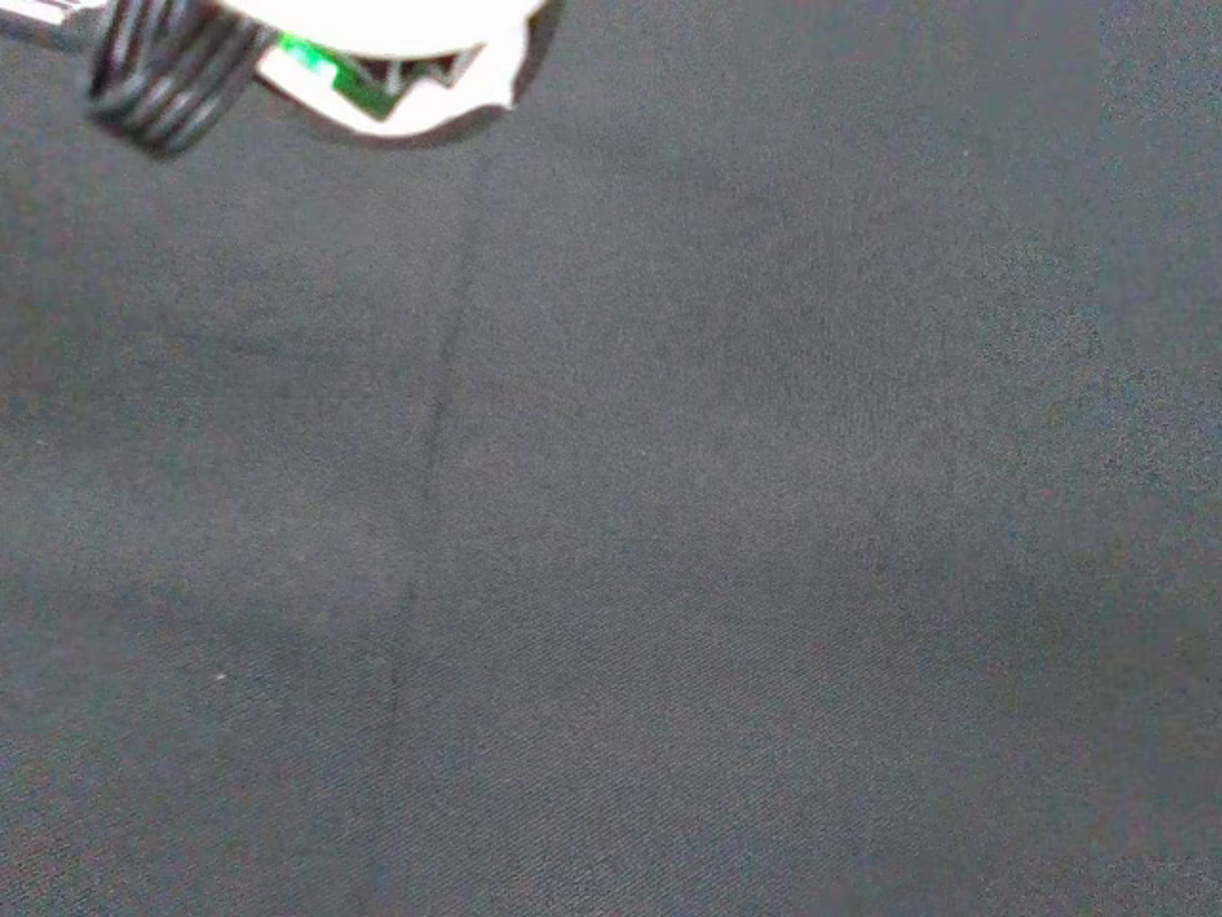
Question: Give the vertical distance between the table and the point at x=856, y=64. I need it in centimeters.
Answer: about 0.0 centimetres

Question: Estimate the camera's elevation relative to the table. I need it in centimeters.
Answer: about 22.3 centimetres

